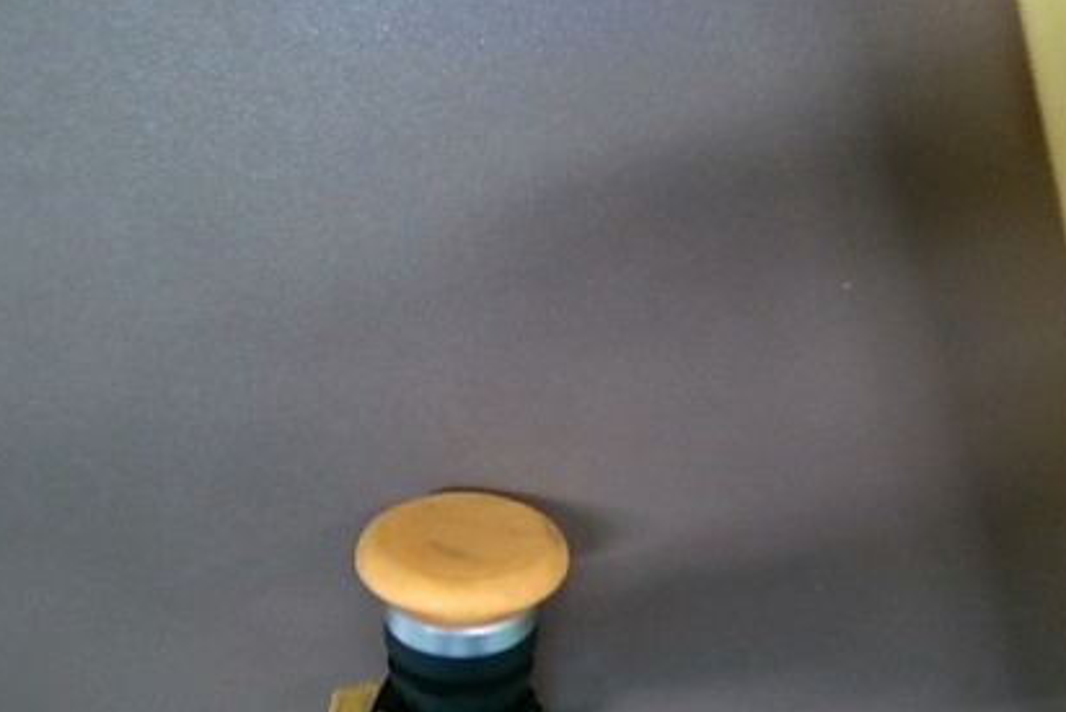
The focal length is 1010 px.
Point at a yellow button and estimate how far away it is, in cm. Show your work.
Location: (456, 557)
Edges: (355, 560), (567, 560)
Size in pixels = 567 - 355 = 212 px
Physical size: about 3.7 cm
Distance = focal length * physical size / size in pixels = 1010 * 3.7 / 212 = 17.6 cm
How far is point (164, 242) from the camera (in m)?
0.188
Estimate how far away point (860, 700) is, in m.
0.208
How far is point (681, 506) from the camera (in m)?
0.197
